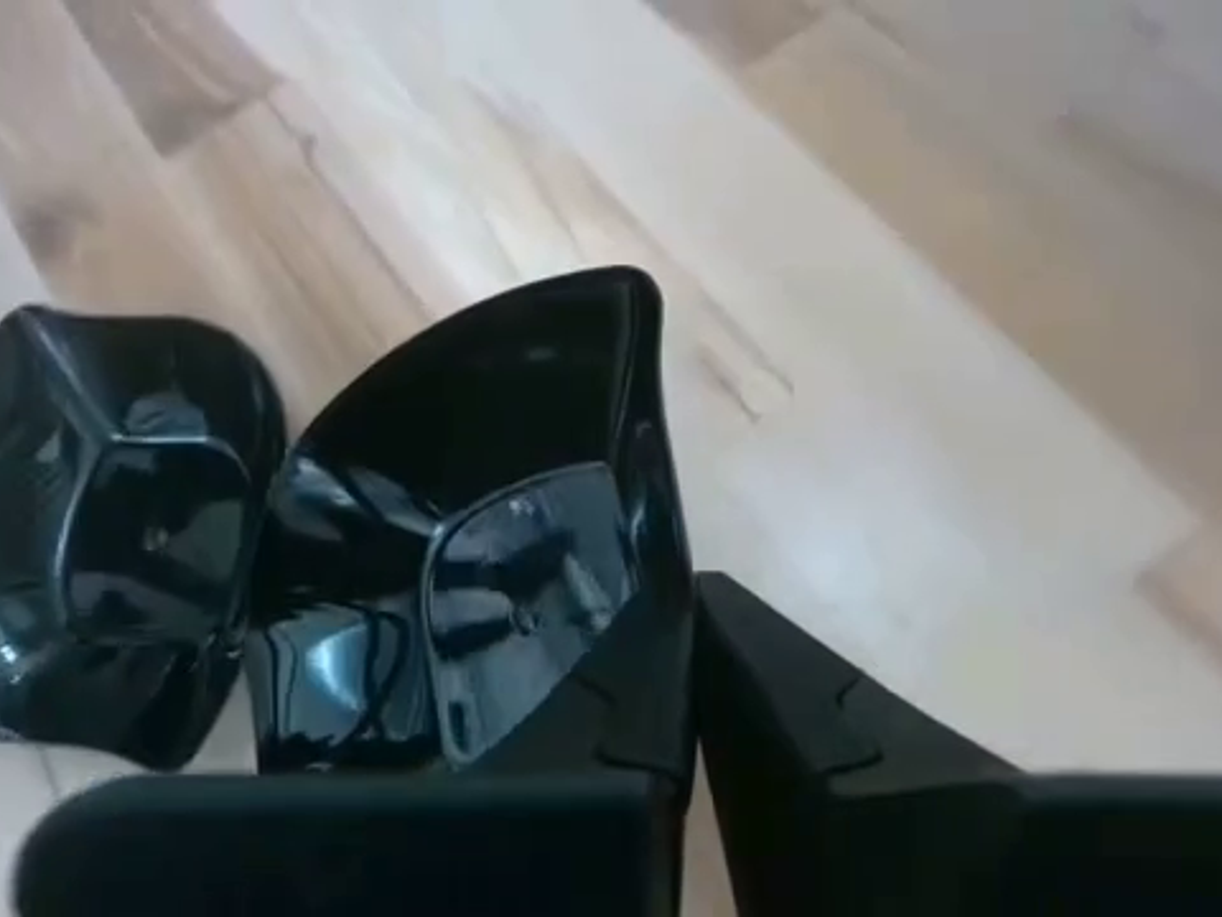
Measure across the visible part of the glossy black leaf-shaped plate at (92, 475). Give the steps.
Actual size ≈ 9.0 cm
Edge pixels: (40, 739), (126, 320)
Size in the image = sqrt((126 - 40)^2 + (739 - 320)^2) = 428 px
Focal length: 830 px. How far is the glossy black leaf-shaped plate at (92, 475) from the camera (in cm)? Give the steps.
Depth = focal length * actual size / size in the image = 830 * 9.0 / 428 = 17.5 cm
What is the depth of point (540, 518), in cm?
12.9
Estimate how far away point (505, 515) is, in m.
0.131
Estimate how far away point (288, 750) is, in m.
0.141
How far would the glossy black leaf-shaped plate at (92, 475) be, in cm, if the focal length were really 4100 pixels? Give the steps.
Depth = focal length * actual size / size in the image = 4100 * 9.0 / 428 = 86.2 cm
